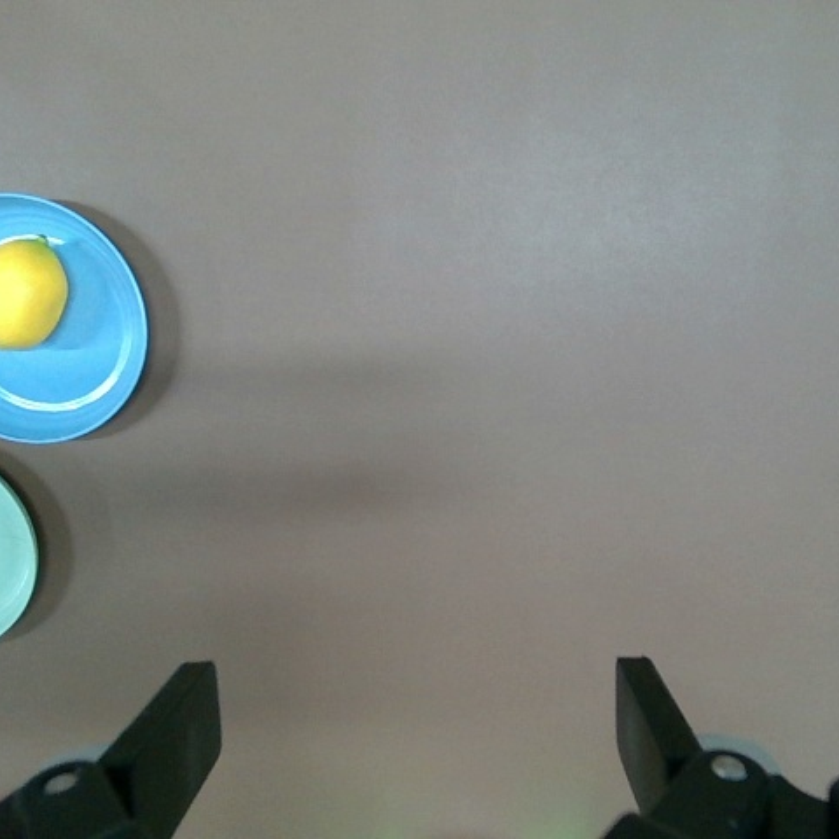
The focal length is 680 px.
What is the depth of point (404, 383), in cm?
56.2
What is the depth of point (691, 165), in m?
0.526
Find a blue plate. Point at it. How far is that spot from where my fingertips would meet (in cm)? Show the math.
Where the fingertips would meet: pixel (419, 668), depth ≈ 16.4 cm
Blue plate: pixel (53, 392), depth ≈ 55.6 cm
Forward = object depth − fingertip depth = 55.6 − 16.4 = 39.2 cm
Right of the fingertips ≈ -32.9 cm
Down from the fingertips ≈ -8.5 cm
Straight-line distance = √(forward² + right² + down²) = √(39.2² + (-32.9)² + (-8.5)²) = 51.9 cm
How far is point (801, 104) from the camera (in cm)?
51.6
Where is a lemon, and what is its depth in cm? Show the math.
Pixel: (14, 296)
Edges: (14, 240), (14, 348)
Size in pixels = 348 − 240 = 108 px
True size ≈ 8.2 cm
Distance from the camera = focal length × true size / size in pixels = 680 × 8.2 / 108 = 51.6 cm
